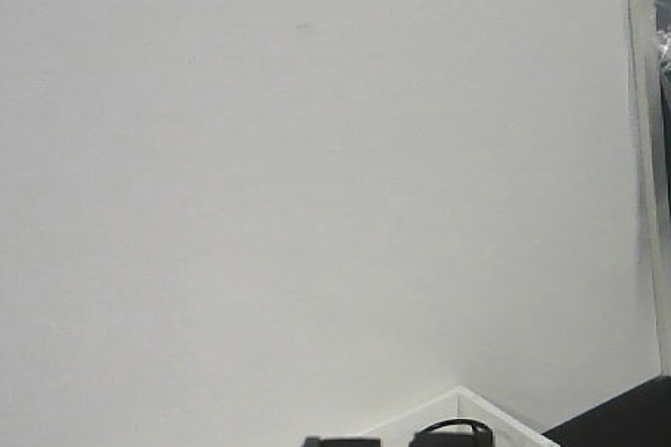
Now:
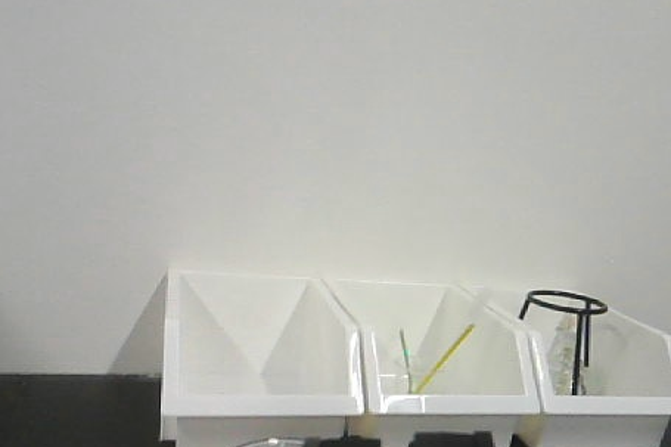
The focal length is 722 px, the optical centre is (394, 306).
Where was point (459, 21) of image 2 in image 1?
[235, 201]
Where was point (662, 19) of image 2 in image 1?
[445, 102]
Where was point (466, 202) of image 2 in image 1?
[318, 362]
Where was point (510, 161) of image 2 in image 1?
[347, 303]
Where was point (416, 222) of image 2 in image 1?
[275, 404]
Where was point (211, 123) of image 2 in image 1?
[11, 424]
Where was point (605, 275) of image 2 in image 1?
[482, 356]
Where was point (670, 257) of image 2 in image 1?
[537, 310]
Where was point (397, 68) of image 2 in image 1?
[189, 276]
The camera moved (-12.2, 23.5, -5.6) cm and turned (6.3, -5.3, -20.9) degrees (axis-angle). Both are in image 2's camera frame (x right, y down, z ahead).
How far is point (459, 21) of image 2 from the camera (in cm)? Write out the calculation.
Match in image 1: (235, 201)
Lens distortion: small
With the camera's turn undone = (235, 201) rotated by (-6.3, 5.3, 20.9) degrees = (336, 244)
Parallax in y = 244 − 21 = 223 px
Pixels from centre = 244 − 306 = -62 px
Depth = (focal length × move down − pixels from centre × move ahead) / parallax = (722 × 23.5 − (-62) × (-5.6)) / 223 = (16967 − 347.2) / 223 = 16619.8 / 223 = 74.5 cm
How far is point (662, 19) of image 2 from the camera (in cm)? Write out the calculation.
Match in image 1: (445, 102)
Lens distortion: small
With the camera's turn undone = (445, 102) rotated by (-6.3, 5.3, 20.9) degrees = (564, 225)
Parallax in y = 225 − 19 = 206 px
Pixels from centre = 225 − 306 = -81 px
Depth = (focal length × move down − pixels from centre × move ahead) / parallax = (722 × 23.5 − (-81) × (-5.6)) / 206 = (16967 − 453.6) / 206 = 16513.4 / 206 = 80.2 cm
